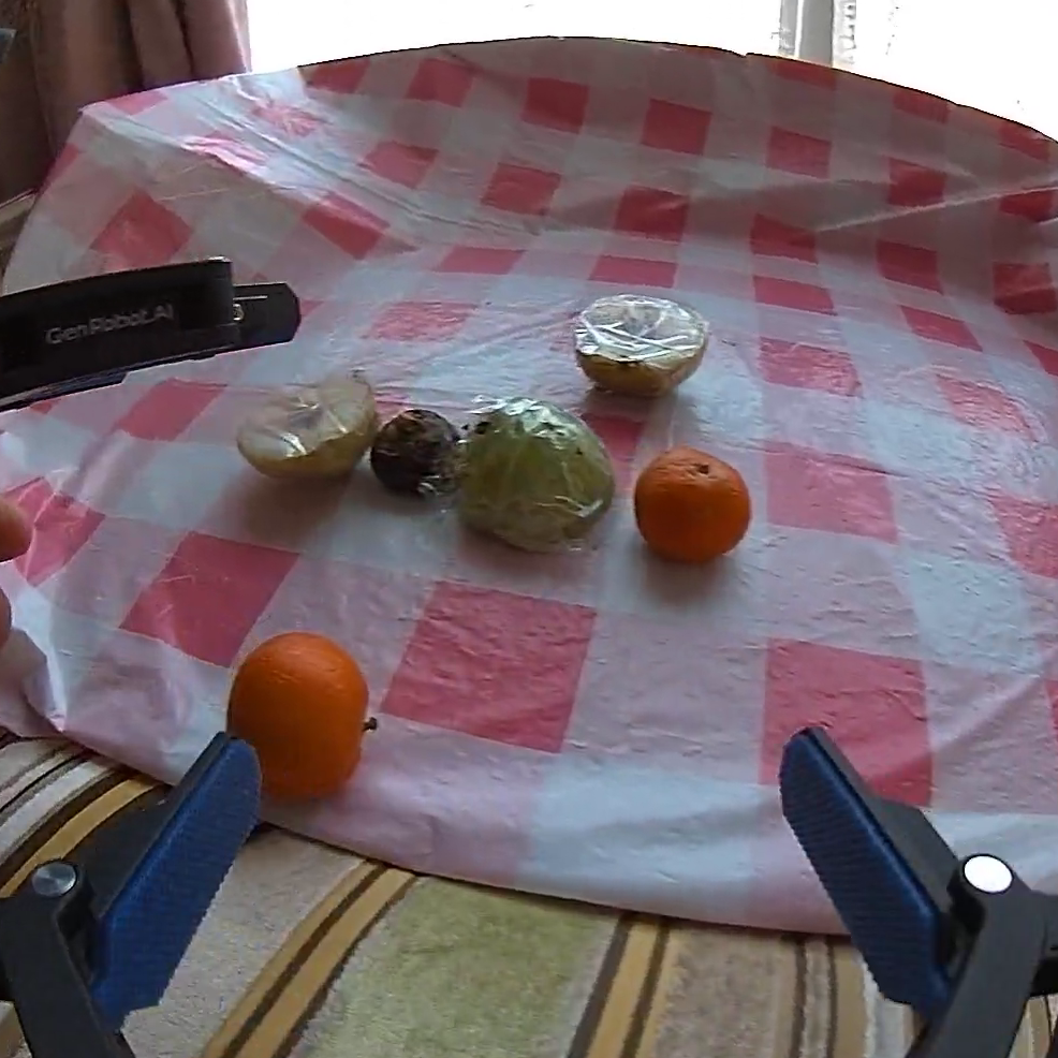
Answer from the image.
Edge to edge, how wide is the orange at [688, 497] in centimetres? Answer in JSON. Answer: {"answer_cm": 4.1}
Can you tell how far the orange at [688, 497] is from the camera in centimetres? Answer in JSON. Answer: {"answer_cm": 21.2}
